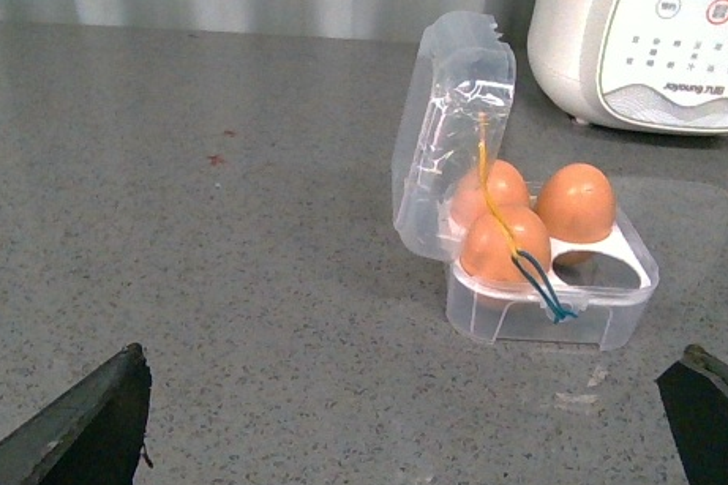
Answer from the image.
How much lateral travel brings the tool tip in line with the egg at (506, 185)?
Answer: 7 cm right or so.
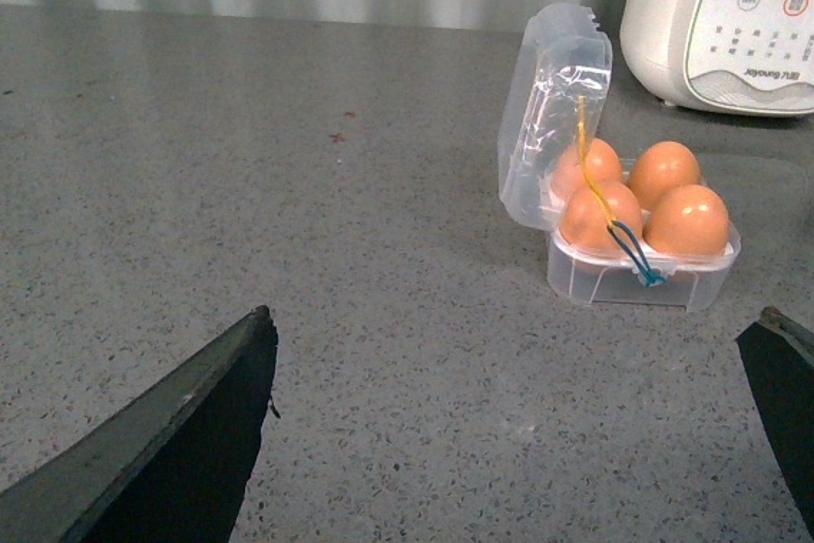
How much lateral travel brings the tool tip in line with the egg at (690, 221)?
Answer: 11 cm right or so.
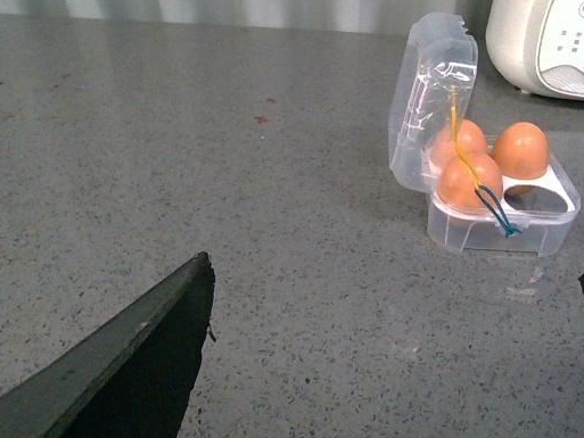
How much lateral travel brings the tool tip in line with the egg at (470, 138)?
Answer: 7 cm right or so.
